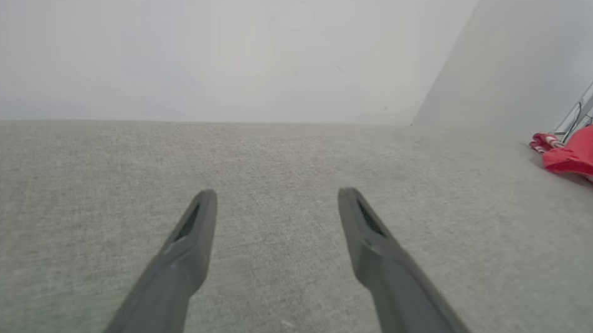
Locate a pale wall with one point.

[193, 30]

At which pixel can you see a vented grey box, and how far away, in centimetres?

I can't answer that: there isn't a vented grey box in the photo.

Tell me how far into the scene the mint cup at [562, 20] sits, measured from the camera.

I can't see the mint cup here.

